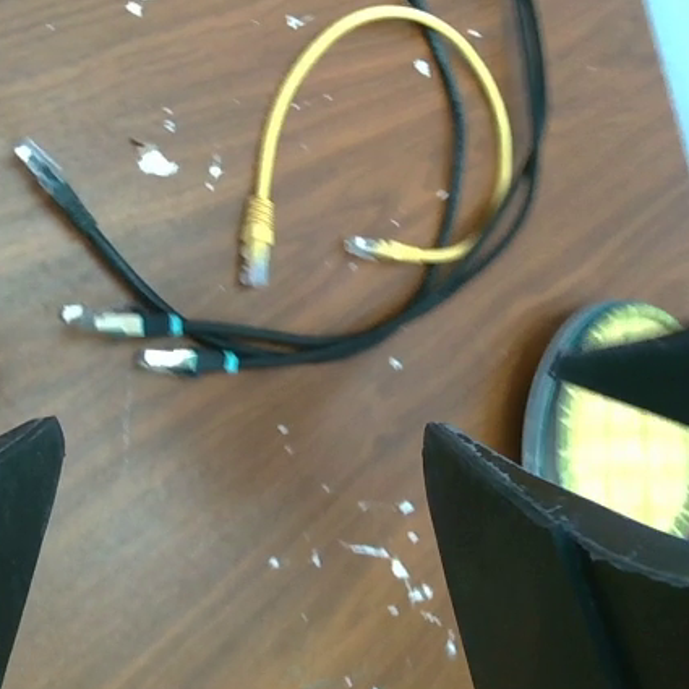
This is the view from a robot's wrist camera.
[INFO] Euclidean distance to the yellow plug near [258, 222] from fingertips: 17.8 centimeters
